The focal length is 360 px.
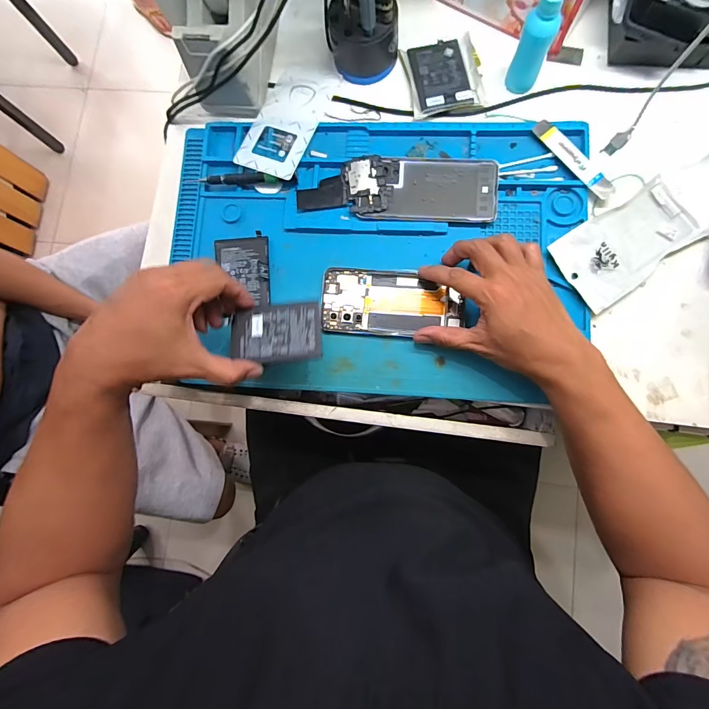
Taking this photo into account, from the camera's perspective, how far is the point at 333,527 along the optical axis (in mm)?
333

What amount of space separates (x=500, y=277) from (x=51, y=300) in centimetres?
74.8

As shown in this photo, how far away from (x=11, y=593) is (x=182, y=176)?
17.73 inches

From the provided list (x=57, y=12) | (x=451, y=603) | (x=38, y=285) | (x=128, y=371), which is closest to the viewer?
(x=451, y=603)

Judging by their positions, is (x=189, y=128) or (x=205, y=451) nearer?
(x=189, y=128)

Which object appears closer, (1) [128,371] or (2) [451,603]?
(2) [451,603]

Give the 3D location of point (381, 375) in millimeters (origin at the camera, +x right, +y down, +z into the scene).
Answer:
(31, 24, 402)

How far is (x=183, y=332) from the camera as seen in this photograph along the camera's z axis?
0.310 metres

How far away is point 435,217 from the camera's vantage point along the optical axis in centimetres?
41.4

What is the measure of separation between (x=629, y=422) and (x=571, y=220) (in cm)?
22.8

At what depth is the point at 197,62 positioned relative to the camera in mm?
406

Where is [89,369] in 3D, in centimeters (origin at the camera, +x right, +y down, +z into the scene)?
(-20.6, 1.2, 29.0)

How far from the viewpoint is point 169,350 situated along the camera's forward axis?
0.997 feet

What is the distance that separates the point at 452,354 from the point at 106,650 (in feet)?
1.208

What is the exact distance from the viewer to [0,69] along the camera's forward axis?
1352 mm

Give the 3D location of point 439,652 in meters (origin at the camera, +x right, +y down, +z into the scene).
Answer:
(0.052, 0.182, 0.215)

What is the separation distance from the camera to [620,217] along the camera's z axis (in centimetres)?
39.2

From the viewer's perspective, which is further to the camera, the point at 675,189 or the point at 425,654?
the point at 675,189

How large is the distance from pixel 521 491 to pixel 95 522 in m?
0.552

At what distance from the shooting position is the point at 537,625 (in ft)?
0.790

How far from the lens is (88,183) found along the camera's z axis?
1319 millimetres

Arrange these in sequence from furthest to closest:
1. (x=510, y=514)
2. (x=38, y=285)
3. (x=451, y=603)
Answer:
1. (x=38, y=285)
2. (x=510, y=514)
3. (x=451, y=603)

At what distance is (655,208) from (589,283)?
119 mm
